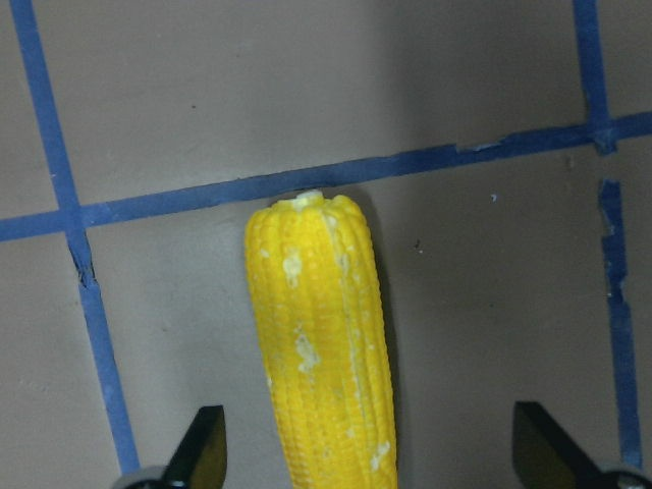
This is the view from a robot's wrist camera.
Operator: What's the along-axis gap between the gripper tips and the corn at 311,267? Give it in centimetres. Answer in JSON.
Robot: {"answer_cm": 1.0}
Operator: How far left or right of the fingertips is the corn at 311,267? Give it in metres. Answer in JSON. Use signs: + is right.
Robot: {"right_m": -0.019}
